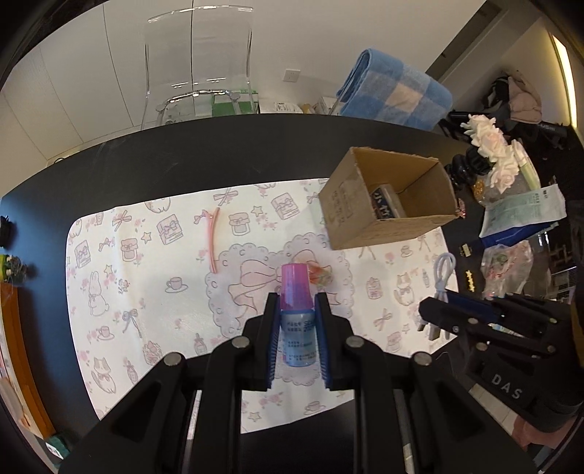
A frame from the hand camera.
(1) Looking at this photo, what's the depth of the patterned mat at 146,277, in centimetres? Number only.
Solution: 27.0
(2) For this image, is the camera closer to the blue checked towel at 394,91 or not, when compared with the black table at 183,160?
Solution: no
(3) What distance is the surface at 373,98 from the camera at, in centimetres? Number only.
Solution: 59.9
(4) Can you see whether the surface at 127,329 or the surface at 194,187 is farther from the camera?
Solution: surface at 194,187
